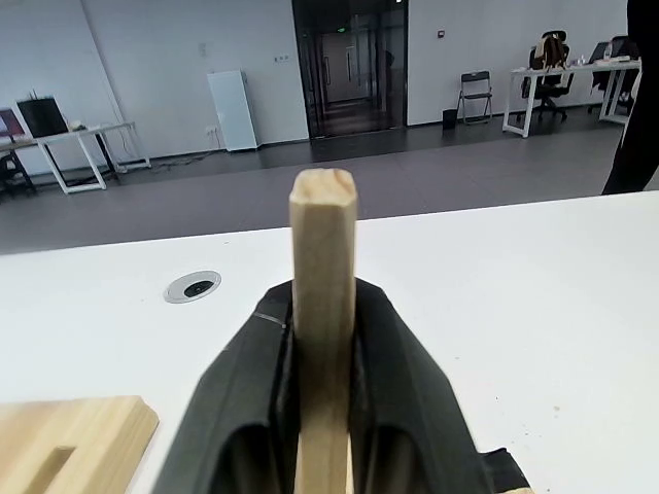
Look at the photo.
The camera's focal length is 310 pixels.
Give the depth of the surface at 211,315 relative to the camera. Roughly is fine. 11in
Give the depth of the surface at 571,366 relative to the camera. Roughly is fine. 8in
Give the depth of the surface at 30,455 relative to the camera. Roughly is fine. 6in
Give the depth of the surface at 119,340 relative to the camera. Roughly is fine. 11in
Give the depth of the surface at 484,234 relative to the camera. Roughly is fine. 14in
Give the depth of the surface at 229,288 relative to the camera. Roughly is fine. 13in
